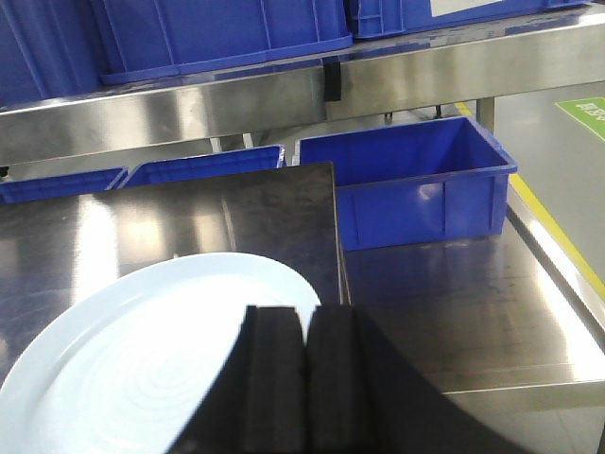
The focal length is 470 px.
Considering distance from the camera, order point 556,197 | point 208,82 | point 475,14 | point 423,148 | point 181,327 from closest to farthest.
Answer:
point 181,327 < point 208,82 < point 475,14 < point 423,148 < point 556,197

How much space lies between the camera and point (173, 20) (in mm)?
656

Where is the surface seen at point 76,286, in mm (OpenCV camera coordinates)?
(-188, 61, 392)

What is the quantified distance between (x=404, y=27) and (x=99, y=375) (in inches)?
22.69

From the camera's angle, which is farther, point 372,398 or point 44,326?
point 44,326

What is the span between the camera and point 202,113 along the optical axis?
1.684 feet

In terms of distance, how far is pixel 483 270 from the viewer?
0.988m

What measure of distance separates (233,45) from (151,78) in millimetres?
126

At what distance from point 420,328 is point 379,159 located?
528 millimetres

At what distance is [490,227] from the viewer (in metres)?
1.077

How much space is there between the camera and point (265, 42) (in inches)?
26.13

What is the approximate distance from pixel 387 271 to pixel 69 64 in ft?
2.387

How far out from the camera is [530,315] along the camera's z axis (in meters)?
0.852

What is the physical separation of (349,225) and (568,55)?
26.49 inches

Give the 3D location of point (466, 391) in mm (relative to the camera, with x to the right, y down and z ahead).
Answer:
(244, 269, 718)

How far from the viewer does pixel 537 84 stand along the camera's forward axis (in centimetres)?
47.9

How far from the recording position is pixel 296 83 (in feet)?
1.622

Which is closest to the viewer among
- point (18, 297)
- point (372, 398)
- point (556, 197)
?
point (372, 398)

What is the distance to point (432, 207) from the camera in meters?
1.054

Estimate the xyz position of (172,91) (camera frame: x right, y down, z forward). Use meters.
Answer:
(-0.139, -0.129, 0.502)

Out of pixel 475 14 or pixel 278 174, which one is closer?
pixel 278 174

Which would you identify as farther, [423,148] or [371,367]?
[423,148]

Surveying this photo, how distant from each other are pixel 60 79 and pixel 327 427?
0.606 meters
